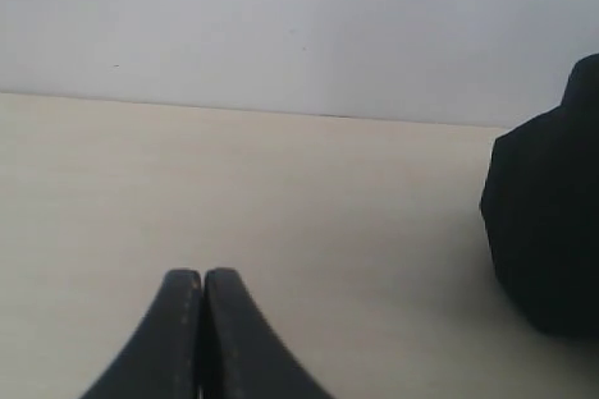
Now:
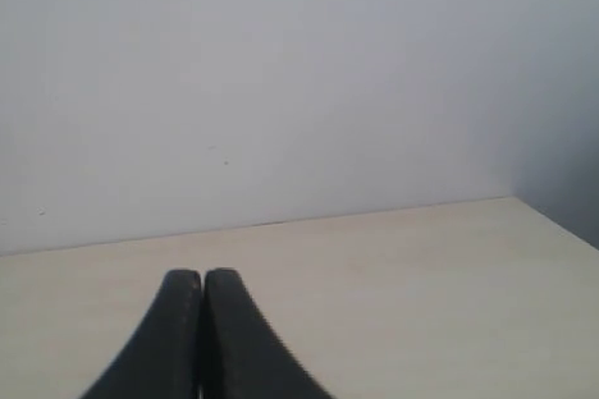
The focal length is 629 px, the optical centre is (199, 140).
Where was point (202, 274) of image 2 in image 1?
on the gripper
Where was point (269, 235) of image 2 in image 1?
[329, 130]
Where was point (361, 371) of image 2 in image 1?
[391, 277]
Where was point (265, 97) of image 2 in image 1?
out of view
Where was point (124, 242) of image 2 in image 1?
[188, 109]
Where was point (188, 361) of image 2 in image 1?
on the gripper
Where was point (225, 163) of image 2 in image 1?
[302, 51]
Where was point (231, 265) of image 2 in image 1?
[286, 152]
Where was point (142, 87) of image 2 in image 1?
out of view
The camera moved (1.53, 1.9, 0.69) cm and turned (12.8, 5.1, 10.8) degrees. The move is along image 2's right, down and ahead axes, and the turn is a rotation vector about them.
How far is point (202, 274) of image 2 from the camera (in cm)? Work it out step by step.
In image 1: it moves with the camera, so can't triangulate
Depth by eye ~ 62.2 cm
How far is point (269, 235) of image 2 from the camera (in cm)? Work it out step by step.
In image 1: (329, 130)
Lens distortion: small
Corrected for the turn = (329, 130) rotated by (-12.8, -5.1, -10.8) degrees = (283, 251)
Parallax in y = 251 - 235 = 16 px
Pixels from centre = 251 - 140 = 111 px
Depth = (focal length * move down - pixels from centre * move ahead) / parallax = (629 * 1.9 - 111 * 0.69) / 16 = (1195.1 - 76.59) / 16 = 1118.51 / 16 = 69.9 cm
